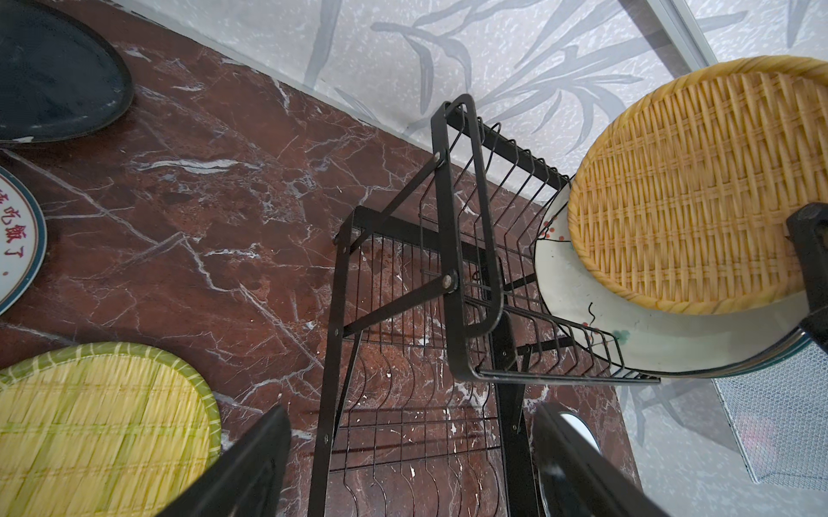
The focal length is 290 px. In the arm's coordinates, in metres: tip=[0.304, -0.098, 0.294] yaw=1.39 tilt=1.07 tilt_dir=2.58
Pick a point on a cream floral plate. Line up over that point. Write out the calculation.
Cream floral plate: at (582, 305)
Going straight down, the gripper lands at: (263, 421)
Error right in the image ≈ 0.237 m
Error up in the image ≈ 0.095 m
Image right, in the arm's axes = (cos(yaw), sin(yaw)) = (cos(1.39), sin(1.39)) = (0.180, 0.984)
Image up, in the arm's axes = (-sin(yaw), cos(yaw)) = (-0.984, 0.180)
Move = error right × image right + error up × image up = 0.237 × (0.180, 0.984) + 0.095 × (-0.984, 0.180) = (-0.051, 0.250) m
Target = tip + move = (0.304, -0.098) + (-0.051, 0.250) = (0.253, 0.152) m
Distance to move = √((-0.051)² + 0.250²) = 0.255 m
Lined up already (within 0.02 m)? 0.255 ≥ 0.02, so no
